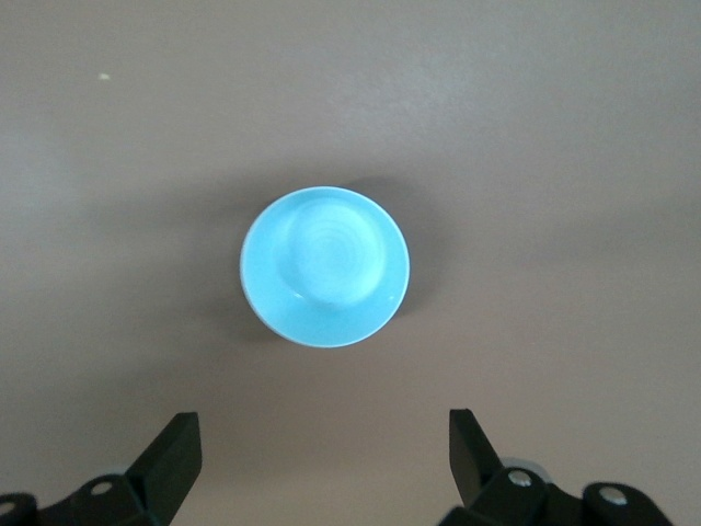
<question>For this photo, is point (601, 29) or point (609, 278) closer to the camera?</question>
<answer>point (601, 29)</answer>
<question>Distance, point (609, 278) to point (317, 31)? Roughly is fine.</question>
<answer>31 centimetres</answer>
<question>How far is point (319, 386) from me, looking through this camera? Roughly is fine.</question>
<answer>38 centimetres</answer>
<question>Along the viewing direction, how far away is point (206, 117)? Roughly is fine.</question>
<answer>32 centimetres</answer>
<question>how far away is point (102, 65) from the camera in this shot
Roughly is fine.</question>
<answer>31 centimetres</answer>
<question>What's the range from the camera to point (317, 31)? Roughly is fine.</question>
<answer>30 centimetres</answer>
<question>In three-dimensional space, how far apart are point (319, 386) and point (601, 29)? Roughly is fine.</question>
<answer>36 centimetres</answer>
